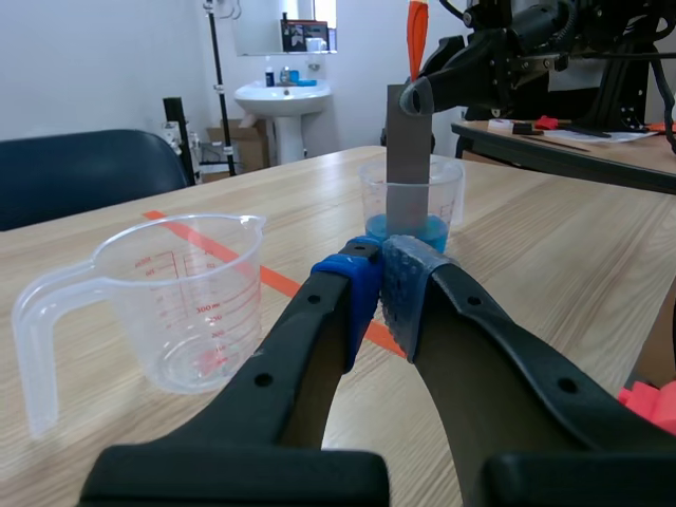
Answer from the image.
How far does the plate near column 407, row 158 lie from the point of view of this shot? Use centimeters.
Its depth is about 35.1 centimeters.
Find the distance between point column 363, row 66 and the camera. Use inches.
Point column 363, row 66 sits about 90.0 inches away.
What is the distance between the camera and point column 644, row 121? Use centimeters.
Approximately 109.6 centimeters.
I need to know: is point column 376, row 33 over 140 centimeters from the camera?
Yes
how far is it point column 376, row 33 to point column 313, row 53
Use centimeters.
Best guess: 49.5 centimeters.
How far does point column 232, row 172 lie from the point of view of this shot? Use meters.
Roughly 1.877 meters from the viewpoint.
